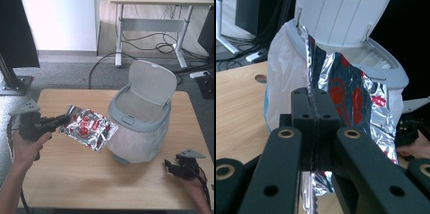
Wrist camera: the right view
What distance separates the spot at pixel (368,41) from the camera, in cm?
About 40.0 centimeters.

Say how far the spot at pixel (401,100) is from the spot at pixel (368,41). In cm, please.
About 16.3 centimeters.

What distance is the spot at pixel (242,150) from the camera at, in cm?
About 38.4 centimeters.

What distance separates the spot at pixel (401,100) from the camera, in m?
About 0.293 meters.

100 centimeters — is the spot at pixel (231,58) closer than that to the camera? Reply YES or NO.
NO.

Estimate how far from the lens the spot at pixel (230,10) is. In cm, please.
About 261.3 centimeters.

